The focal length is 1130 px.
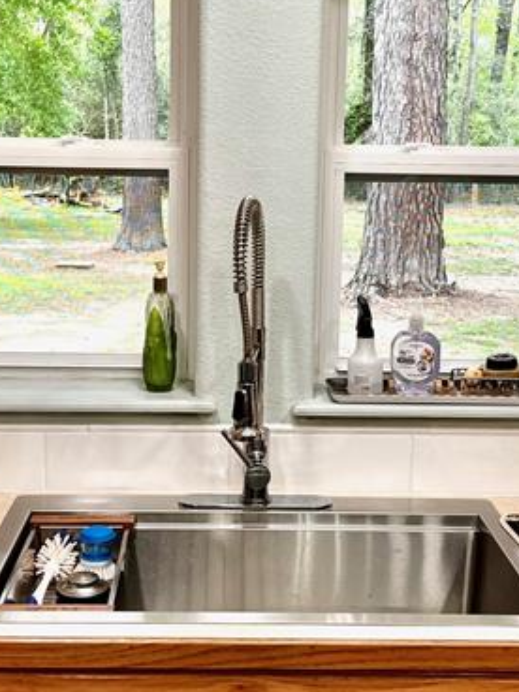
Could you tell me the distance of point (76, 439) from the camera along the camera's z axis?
6.81 feet

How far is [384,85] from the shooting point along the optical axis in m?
2.20

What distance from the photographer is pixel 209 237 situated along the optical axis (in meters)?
2.04

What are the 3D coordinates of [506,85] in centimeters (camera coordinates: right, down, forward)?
(48, -51, 221)

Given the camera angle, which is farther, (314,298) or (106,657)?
(314,298)

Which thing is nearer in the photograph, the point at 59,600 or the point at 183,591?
the point at 59,600

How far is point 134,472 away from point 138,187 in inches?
22.3

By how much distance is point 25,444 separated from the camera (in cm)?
207

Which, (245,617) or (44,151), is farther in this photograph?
(44,151)

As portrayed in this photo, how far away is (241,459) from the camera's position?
204 cm

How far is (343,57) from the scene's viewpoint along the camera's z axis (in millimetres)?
2198

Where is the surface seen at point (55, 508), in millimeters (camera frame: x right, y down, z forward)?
(-356, 284, 1981)

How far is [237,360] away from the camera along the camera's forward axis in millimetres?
2079

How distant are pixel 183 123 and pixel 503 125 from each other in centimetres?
63

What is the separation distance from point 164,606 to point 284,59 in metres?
0.98

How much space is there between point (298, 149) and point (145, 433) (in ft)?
1.92

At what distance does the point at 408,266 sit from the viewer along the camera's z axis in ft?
7.47

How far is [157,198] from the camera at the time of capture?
223 centimetres

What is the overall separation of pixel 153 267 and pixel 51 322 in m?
0.23

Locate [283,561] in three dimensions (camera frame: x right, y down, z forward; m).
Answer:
(0.04, 0.38, 1.99)

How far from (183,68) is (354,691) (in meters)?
1.22
